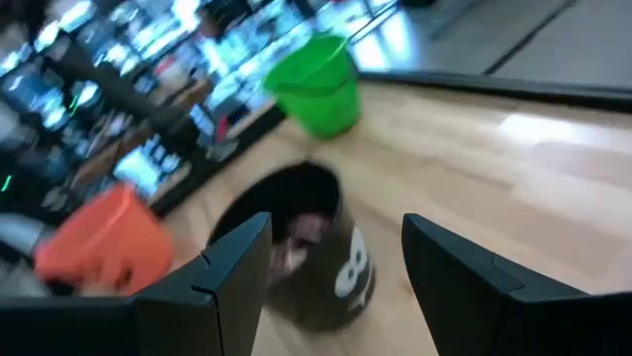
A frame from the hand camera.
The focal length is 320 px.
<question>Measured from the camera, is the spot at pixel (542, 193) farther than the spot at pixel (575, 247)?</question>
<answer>yes</answer>
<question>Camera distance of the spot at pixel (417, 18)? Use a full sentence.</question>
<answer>The spot at pixel (417, 18) has a depth from the camera of 289.5 cm.</answer>
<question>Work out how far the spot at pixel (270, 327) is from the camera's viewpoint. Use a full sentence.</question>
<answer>The z-distance from the camera to the spot at pixel (270, 327) is 34.9 cm.</answer>
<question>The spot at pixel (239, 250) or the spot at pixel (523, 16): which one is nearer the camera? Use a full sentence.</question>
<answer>Between the spot at pixel (239, 250) and the spot at pixel (523, 16), the lens is nearest to the spot at pixel (239, 250).</answer>
